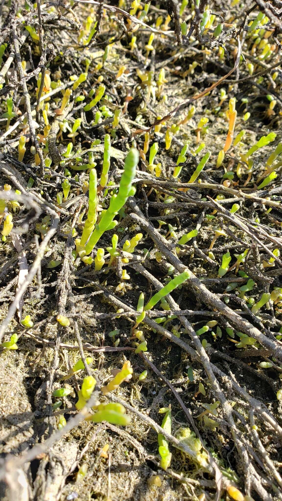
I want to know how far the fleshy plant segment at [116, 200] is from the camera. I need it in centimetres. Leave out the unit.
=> 18.7
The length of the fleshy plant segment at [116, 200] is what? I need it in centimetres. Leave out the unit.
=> 5.0
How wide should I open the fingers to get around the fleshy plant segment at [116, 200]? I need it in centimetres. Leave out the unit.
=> 0.6
